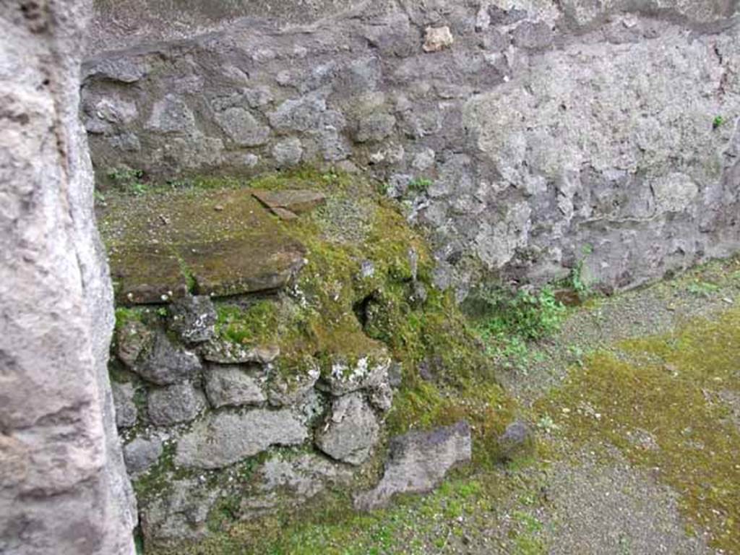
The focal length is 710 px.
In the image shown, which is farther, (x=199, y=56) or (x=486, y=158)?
(x=486, y=158)

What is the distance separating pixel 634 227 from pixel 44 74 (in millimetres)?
2967

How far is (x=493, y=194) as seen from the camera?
9.59 feet

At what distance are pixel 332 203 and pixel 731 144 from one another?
213cm

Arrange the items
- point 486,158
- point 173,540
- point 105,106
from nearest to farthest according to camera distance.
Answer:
point 173,540 → point 105,106 → point 486,158

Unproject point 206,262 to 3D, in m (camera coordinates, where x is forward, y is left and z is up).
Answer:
(1.88, 0.43, 0.04)

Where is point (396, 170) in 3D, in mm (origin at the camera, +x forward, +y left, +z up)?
(2752, -102, 413)

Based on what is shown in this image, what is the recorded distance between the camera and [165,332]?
1754mm

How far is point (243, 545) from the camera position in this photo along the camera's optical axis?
75.3 inches

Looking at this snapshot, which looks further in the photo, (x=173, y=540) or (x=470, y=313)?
(x=470, y=313)

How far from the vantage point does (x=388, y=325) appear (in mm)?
2213

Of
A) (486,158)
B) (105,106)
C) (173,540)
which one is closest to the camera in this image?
(173,540)

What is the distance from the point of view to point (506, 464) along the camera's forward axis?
2.26 meters

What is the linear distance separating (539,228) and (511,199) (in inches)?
8.7

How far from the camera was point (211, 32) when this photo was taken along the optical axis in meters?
2.30

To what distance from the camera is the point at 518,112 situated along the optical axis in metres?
2.87

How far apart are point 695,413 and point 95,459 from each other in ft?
7.41

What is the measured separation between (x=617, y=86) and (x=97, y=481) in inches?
108

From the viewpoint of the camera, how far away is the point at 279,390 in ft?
6.09

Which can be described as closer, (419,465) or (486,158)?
(419,465)

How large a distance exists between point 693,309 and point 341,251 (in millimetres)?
1921

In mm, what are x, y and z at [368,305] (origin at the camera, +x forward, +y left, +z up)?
(2213, 6, -86)

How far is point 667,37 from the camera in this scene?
3.07 m
